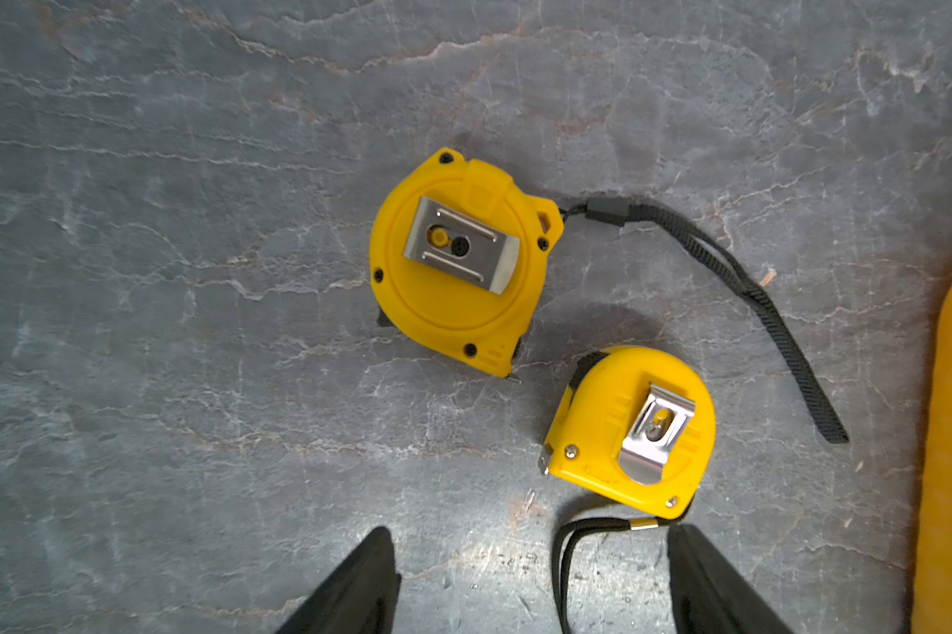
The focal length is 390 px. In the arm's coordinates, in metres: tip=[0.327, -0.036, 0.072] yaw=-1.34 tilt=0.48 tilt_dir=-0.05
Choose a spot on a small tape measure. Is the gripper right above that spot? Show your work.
Small tape measure: pixel (462, 242)
Spot straight below the gripper: (506, 465)
Error right in the picture ≈ -0.016 m
Error up in the picture ≈ 0.078 m
Picture right, in the arm's axes = (cos(yaw), sin(yaw)) = (cos(-1.34), sin(-1.34)) = (0.229, -0.973)
Picture up, in the arm's axes = (-sin(yaw), cos(yaw)) = (0.973, 0.229)
Move = error right · picture right + error up · picture up = -0.016 · (0.229, -0.973) + 0.078 · (0.973, 0.229) = (0.072, 0.033) m
New position = tip + move = (0.327, -0.036) + (0.072, 0.033) = (0.399, -0.003) m
Distance to move = √(0.072² + 0.033²) = 0.079 m
Lined up (within 0.02 m)? 0.079 ≥ 0.02, so no
